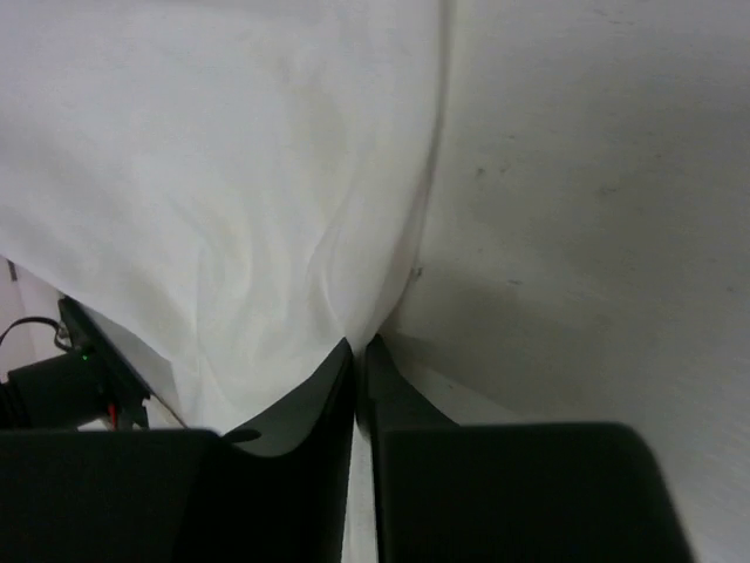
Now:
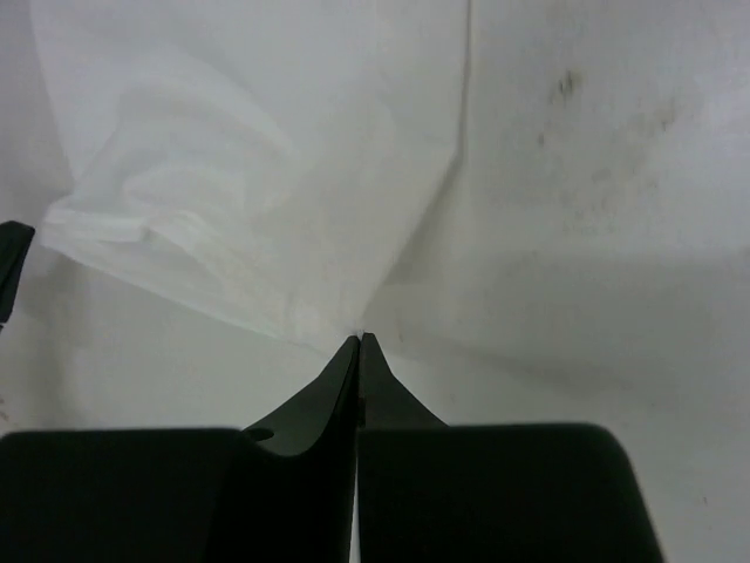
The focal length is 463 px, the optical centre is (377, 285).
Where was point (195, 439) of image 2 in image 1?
on the gripper
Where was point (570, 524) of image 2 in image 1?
on the gripper
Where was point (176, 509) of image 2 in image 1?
on the gripper
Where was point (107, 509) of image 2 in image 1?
on the gripper
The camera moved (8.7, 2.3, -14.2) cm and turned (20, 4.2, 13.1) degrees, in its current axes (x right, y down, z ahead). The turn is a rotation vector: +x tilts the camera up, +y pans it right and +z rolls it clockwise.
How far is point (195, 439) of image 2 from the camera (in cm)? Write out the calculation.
Match in image 1: it moves with the camera, so can't triangulate
Depth ≈ 3.4 cm
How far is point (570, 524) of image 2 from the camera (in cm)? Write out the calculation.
Match in image 1: it moves with the camera, so can't triangulate
Depth ≈ 2.9 cm
